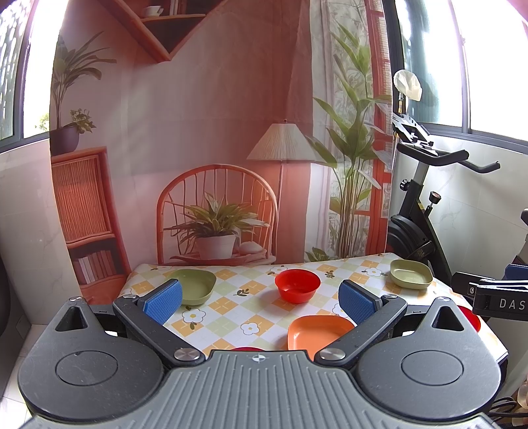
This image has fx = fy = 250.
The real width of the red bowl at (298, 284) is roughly 11.3 cm.
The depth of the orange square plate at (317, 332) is 50.1 cm.
